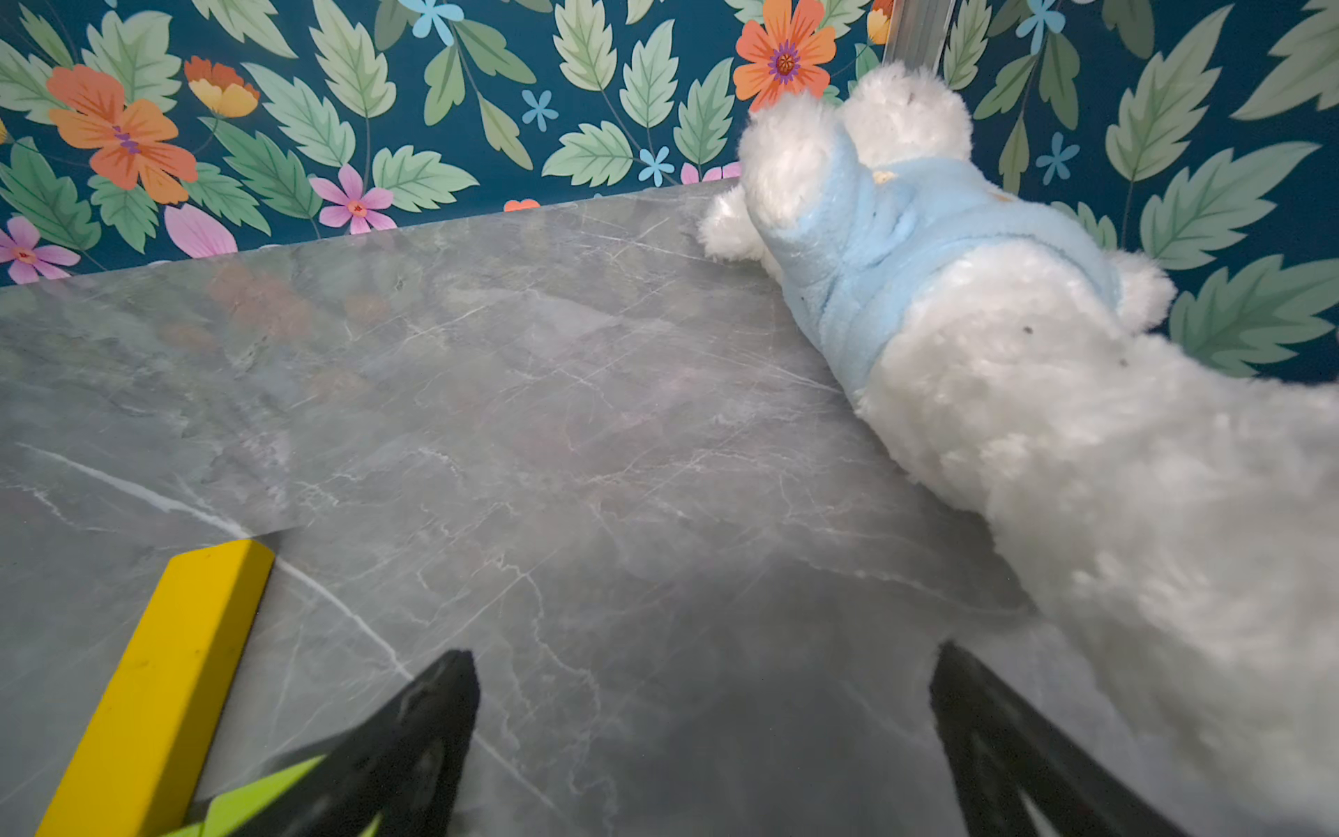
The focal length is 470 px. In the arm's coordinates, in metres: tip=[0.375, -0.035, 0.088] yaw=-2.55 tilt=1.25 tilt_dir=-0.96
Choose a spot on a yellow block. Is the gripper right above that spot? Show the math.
Yellow block: at (127, 786)
Spot straight below the gripper: (700, 762)
Error right in the image ≈ -0.167 m
Error up in the image ≈ -0.008 m
Image right, in the arm's axes = (cos(yaw), sin(yaw)) = (cos(-2.55), sin(-2.55)) = (-0.830, -0.558)
Image up, in the arm's axes = (-sin(yaw), cos(yaw)) = (0.558, -0.830)
Move = error right × image right + error up × image up = -0.167 × (-0.830, -0.558) + (-0.008) × (0.558, -0.830) = (0.134, 0.100) m
Target = tip + move = (0.375, -0.035) + (0.134, 0.100) = (0.509, 0.065) m
Length of the move = √(0.134² + 0.100²) = 0.167 m
Lined up (within 0.02 m)? 0.167 ≥ 0.02, so no
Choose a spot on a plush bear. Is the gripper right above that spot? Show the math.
Plush bear: at (1146, 475)
Spot straight below the gripper: (700, 762)
Error right in the image ≈ 0.099 m
Error up in the image ≈ 0.030 m
Image right, in the arm's axes = (cos(yaw), sin(yaw)) = (cos(-2.55), sin(-2.55)) = (-0.830, -0.558)
Image up, in the arm's axes = (-sin(yaw), cos(yaw)) = (0.558, -0.830)
Move = error right × image right + error up × image up = 0.099 × (-0.830, -0.558) + 0.030 × (0.558, -0.830) = (-0.065, -0.080) m
Target = tip + move = (0.375, -0.035) + (-0.065, -0.080) = (0.310, -0.115) m
Length of the move = √((-0.065)² + (-0.080)²) = 0.103 m
Lined up (within 0.02 m)? 0.103 ≥ 0.02, so no
